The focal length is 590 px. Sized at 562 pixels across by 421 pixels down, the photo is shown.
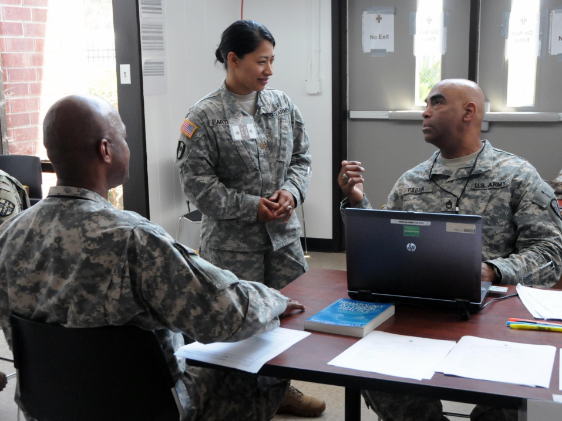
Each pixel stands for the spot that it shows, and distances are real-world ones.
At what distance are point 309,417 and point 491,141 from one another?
2.75m

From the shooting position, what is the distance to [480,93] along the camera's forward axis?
86.6 inches

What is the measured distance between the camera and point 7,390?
2770 millimetres

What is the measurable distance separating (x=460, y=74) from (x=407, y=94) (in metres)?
0.41

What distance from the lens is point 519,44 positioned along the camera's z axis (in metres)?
4.16

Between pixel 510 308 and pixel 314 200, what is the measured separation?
3.29 metres

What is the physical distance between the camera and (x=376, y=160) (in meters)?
4.76

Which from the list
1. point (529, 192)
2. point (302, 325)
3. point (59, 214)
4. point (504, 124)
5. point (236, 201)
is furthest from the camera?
point (504, 124)

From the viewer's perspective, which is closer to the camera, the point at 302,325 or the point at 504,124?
the point at 302,325

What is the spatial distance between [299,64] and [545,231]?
3.14m

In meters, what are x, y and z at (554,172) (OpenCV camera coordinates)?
(1.96, -0.27, 4.21)

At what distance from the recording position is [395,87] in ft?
15.0

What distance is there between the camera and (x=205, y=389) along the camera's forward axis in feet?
4.91

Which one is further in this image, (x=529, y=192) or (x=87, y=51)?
(x=87, y=51)

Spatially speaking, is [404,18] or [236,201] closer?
[236,201]

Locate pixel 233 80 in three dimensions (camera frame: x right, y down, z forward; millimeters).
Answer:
(-203, -558, 2519)

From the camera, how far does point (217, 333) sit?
51.9 inches

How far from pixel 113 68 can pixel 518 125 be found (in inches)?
121

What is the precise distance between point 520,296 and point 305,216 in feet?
10.8

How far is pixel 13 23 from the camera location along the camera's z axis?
4.32 meters

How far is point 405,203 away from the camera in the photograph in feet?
7.43

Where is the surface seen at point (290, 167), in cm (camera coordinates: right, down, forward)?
(4, -19, 265)

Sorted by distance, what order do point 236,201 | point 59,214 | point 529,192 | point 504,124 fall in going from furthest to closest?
point 504,124, point 236,201, point 529,192, point 59,214
